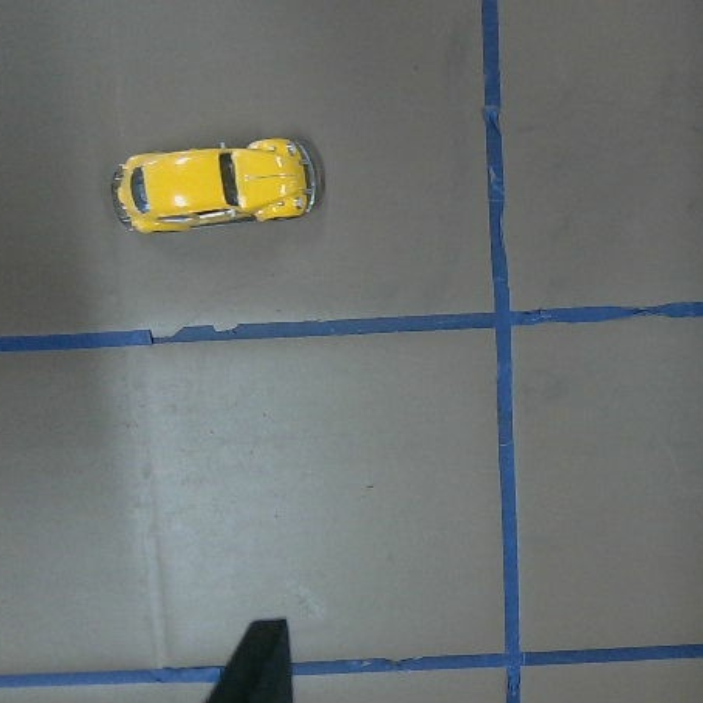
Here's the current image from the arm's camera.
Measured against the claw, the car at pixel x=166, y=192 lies left.
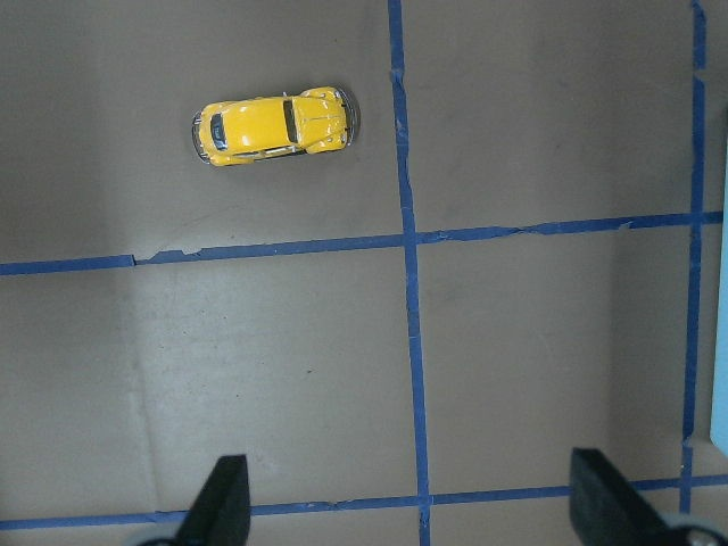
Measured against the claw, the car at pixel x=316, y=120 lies left.
